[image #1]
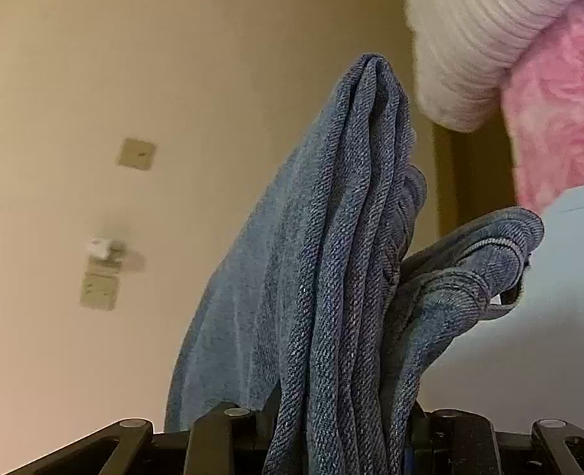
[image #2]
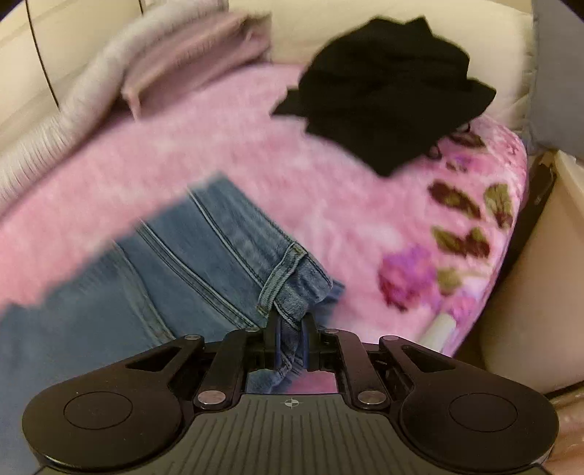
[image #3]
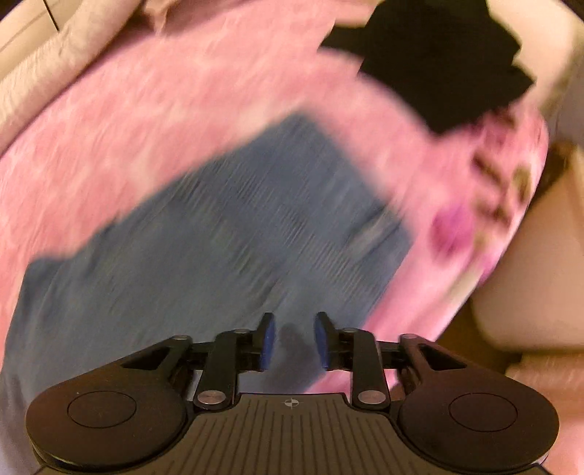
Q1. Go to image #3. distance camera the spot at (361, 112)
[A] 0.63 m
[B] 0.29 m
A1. B

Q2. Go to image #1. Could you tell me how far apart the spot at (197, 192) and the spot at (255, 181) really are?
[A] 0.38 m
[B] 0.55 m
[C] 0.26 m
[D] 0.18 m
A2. D

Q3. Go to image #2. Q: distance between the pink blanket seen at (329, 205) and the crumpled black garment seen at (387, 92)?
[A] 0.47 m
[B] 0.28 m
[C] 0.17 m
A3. C

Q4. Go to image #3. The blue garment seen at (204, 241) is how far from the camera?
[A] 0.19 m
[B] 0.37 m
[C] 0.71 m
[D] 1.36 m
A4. A

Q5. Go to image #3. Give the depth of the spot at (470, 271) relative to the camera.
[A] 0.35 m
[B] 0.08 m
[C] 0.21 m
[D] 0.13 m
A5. C

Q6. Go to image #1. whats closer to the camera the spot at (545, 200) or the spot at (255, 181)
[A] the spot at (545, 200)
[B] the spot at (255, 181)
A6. A

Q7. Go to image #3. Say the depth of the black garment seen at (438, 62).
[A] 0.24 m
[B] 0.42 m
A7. A

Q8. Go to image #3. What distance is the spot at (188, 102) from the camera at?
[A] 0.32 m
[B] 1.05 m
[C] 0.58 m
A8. A

